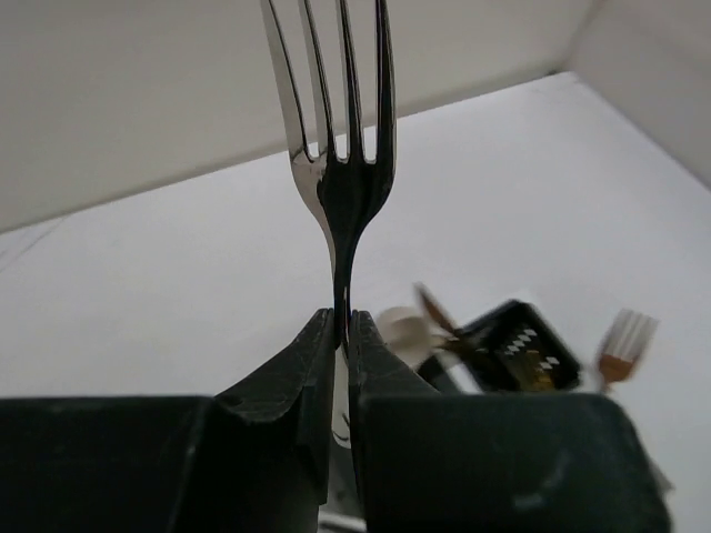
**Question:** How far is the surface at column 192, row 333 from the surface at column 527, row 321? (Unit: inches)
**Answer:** ~13.1 in.

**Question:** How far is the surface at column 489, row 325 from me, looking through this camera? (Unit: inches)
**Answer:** ~14.1 in.

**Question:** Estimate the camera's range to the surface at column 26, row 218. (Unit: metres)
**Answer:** ~0.500 m.

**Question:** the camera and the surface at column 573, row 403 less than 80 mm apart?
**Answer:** Yes.

